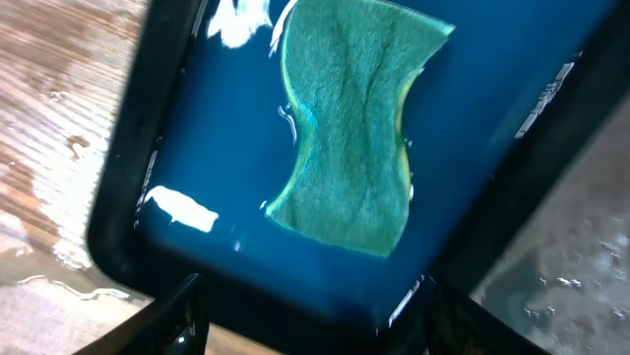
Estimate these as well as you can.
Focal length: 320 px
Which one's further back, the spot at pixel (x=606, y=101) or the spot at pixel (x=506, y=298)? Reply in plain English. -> The spot at pixel (x=506, y=298) is the farther one.
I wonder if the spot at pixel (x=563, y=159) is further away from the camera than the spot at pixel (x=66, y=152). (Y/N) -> N
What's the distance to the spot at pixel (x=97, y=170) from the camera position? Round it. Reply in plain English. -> Its depth is about 19 centimeters.
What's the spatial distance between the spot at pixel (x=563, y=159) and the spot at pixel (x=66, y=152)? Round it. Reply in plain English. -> ~26 centimeters
